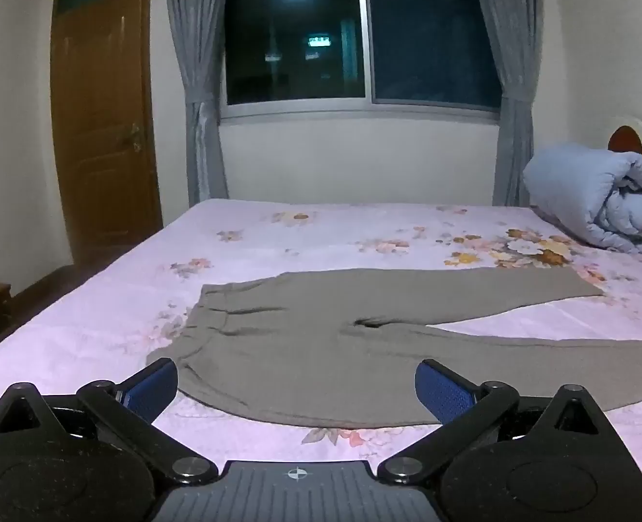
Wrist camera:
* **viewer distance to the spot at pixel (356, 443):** 35 cm
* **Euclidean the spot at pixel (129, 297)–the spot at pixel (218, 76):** 154 cm
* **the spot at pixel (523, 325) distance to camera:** 56 cm
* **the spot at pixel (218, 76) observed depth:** 176 cm
